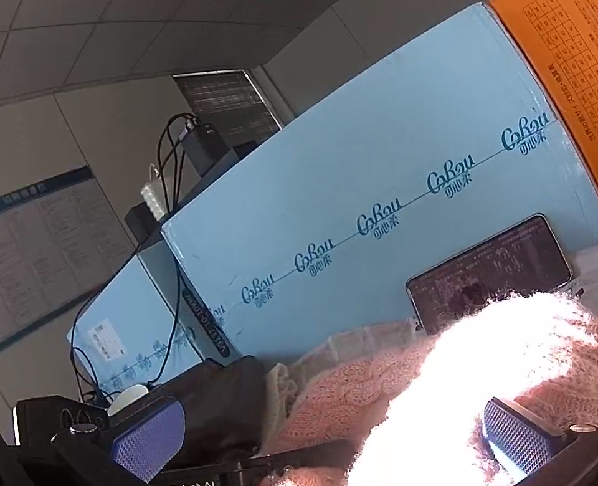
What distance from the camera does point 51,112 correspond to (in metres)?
2.688

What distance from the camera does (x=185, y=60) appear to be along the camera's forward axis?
353.5 cm

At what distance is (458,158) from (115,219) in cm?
271.4

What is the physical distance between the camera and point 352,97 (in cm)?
44.7

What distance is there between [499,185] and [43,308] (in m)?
2.470

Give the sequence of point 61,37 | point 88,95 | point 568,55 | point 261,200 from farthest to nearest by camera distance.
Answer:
point 88,95
point 61,37
point 261,200
point 568,55

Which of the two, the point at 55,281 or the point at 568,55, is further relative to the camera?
the point at 55,281

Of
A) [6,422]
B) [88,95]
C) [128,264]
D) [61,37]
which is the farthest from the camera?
[88,95]

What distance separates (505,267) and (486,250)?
2.5cm

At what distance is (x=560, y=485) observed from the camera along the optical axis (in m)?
0.060

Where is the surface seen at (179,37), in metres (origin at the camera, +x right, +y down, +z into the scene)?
(-0.895, -1.526, 3.135)

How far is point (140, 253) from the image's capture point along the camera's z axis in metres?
0.636

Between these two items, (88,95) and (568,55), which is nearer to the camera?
(568,55)

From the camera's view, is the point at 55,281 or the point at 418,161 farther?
the point at 55,281

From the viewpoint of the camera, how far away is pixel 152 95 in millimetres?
3387

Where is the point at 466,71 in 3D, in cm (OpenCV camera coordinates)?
(15.3, -16.5, 39.8)

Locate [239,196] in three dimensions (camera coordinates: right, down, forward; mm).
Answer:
(-67, -53, 524)

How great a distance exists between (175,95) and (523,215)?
3585 mm

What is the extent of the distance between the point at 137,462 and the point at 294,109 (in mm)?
4559

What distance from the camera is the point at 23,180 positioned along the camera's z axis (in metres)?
2.415

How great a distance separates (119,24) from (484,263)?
2.848 m

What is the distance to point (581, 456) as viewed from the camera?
6.8cm

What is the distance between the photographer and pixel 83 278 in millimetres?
2500
